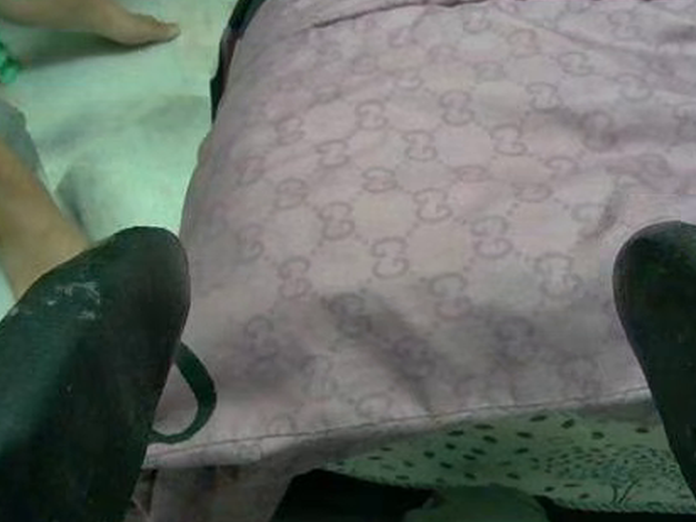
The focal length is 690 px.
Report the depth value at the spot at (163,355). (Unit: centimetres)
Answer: 9.3
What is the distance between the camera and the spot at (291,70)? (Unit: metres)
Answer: 0.314
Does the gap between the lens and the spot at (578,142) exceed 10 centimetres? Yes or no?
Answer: Yes
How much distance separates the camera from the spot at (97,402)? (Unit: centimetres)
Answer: 7.0
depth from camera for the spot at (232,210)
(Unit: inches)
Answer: 10.6
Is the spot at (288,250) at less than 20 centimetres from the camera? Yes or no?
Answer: No
